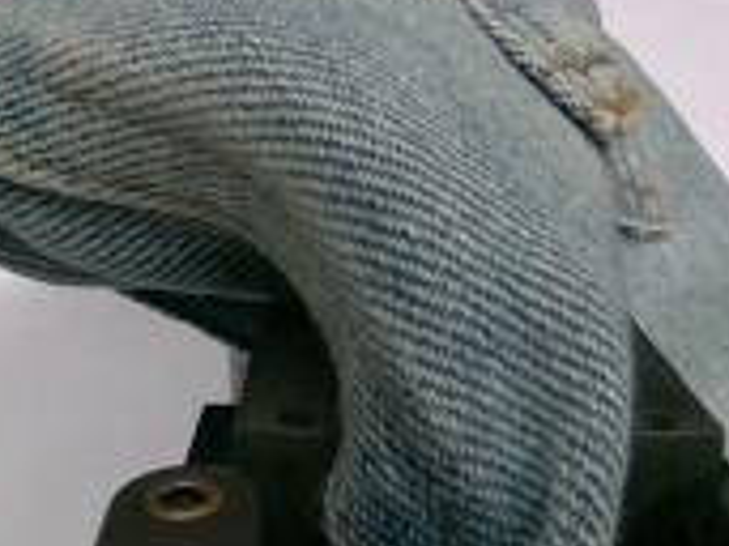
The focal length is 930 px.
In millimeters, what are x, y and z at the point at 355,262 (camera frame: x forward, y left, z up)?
(79, 1, 1)

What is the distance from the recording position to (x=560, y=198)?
0.286ft

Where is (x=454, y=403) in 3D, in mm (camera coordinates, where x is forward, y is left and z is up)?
(76, -7, -11)

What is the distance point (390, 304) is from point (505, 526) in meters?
0.02

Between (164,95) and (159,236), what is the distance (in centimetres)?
1.6

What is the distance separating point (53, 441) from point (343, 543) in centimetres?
14.5

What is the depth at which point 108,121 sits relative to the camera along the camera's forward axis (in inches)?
3.52

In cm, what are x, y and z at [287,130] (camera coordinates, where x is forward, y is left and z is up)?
(8.2, 0.7, 1.2)

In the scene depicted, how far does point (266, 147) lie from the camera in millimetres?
83

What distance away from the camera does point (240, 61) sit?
8.5 centimetres

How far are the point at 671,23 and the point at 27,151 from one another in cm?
36.1

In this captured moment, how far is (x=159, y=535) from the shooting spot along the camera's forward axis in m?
0.07

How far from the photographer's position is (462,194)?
8.1cm

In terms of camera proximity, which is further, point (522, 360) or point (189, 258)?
point (189, 258)

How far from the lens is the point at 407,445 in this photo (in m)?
0.08

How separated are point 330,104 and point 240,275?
24 mm

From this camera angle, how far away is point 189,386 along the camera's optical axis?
223 mm

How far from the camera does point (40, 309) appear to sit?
228 millimetres
